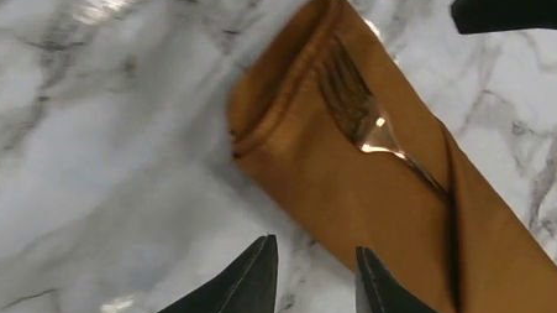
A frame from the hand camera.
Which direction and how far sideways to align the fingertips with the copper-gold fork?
1.8 cm to the right
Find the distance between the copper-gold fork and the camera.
21.0 cm
